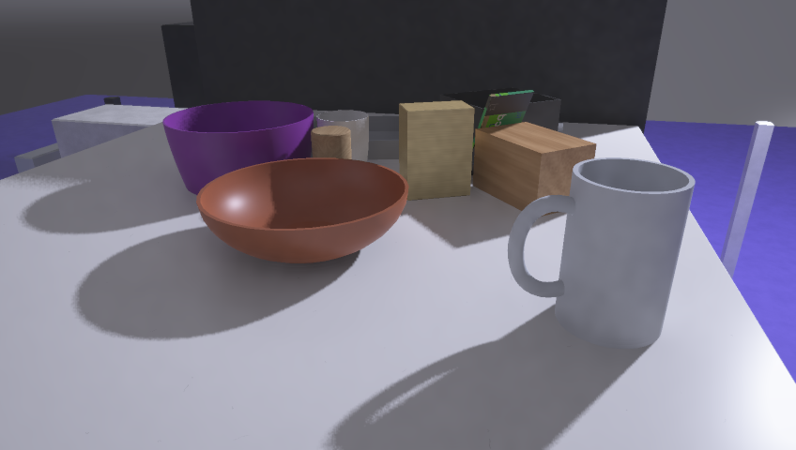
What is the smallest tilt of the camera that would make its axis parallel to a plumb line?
66°

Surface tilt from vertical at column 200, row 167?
10°

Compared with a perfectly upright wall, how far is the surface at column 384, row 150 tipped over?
0°

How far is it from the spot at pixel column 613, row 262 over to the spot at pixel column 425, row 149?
266 millimetres

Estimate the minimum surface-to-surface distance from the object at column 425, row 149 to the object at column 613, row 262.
204 millimetres

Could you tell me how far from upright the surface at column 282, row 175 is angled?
23°

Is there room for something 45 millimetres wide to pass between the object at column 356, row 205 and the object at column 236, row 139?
no

